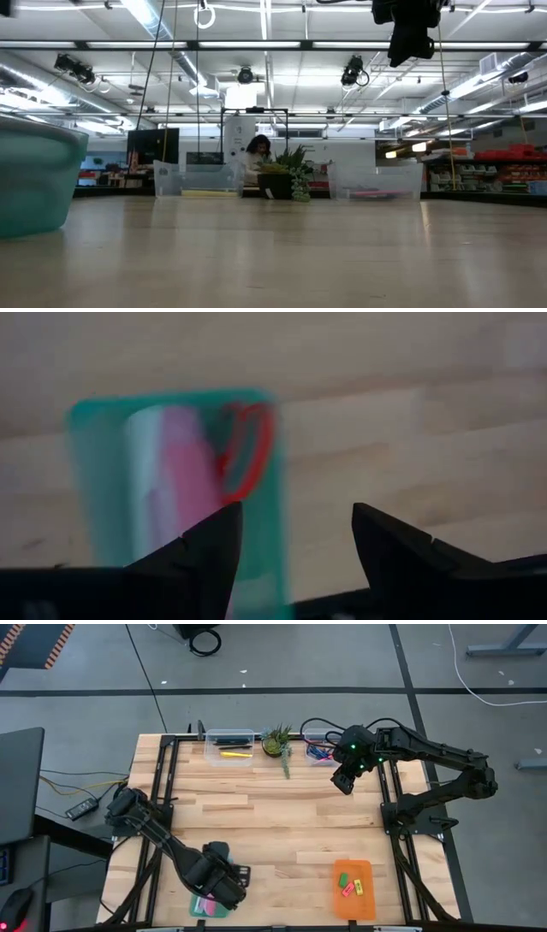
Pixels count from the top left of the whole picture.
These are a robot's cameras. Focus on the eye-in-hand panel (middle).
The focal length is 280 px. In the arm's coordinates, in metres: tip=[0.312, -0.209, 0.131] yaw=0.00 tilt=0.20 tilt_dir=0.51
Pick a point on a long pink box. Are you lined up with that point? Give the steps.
Long pink box: at (175, 483)
Going straight down, the gripper lands at: (258, 449)
Gap right in the image ≈ -0.065 m
Gap up in the image ≈ -0.011 m
Image right, in the arm's axes = (cos(yaw), sin(yaw)) = (cos(0.00), sin(0.00)) = (1.000, 0.000)
Image up, in the arm's axes = (-sin(yaw), cos(yaw)) = (0.000, 1.000)
Move = gap right · image right + gap up · image up = -0.065 · (1.000, 0.000) + (-0.011) · (0.000, 1.000) = (-0.065, -0.011) m
Target = tip + move = (0.312, -0.209) + (-0.065, -0.011) = (0.247, -0.220) m
Length of the move = √((-0.065)² + (-0.011)²) = 0.066 m
Lined up (within 0.02 m)? 0.066 ≥ 0.02, so no
